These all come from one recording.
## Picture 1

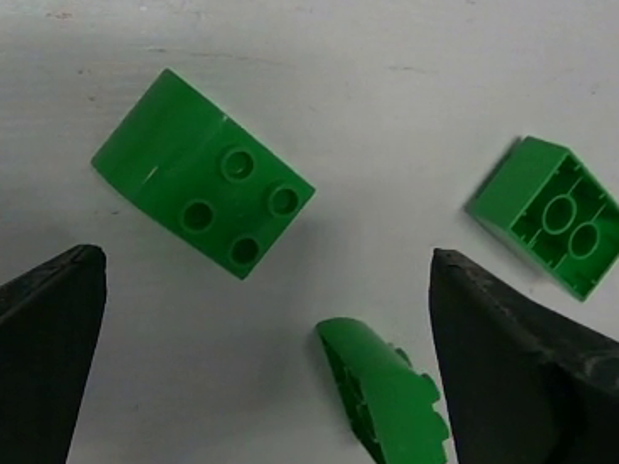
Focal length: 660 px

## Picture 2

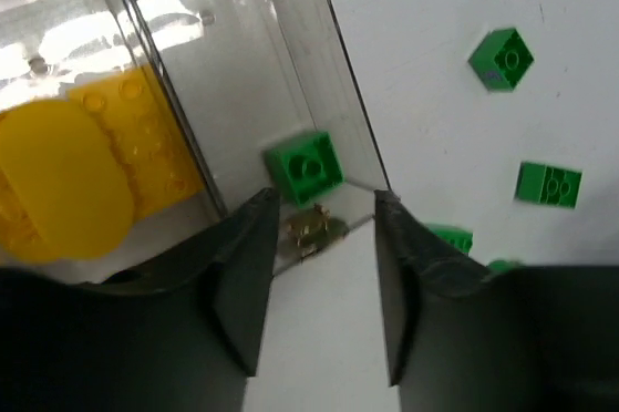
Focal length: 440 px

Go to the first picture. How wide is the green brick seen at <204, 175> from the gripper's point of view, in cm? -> 3.1 centimetres
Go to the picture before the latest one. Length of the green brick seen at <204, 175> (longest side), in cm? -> 5.0 centimetres
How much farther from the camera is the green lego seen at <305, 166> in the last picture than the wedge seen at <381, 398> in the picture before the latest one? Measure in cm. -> 4.1 centimetres
